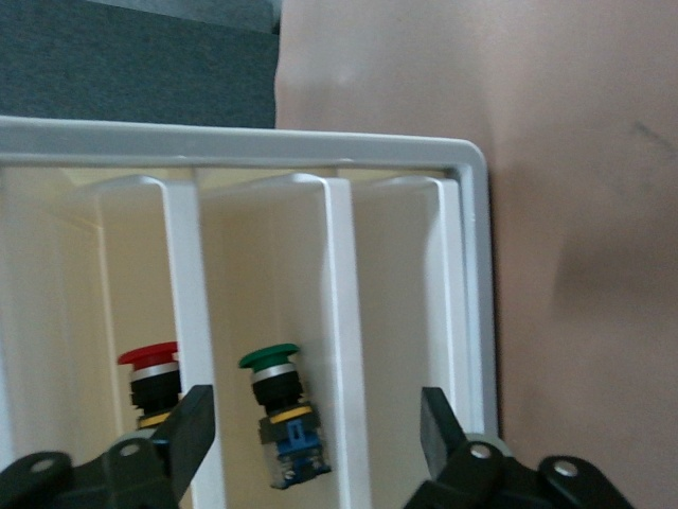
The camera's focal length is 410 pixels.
How much left-right adjustment before the fingers are lined up with the red-capped button at (x=156, y=354) (inches)?
3.8 inches left
how far forward must the claw go to be level with the red-capped button at (x=156, y=354)
Give it in inches.
~2.7 inches
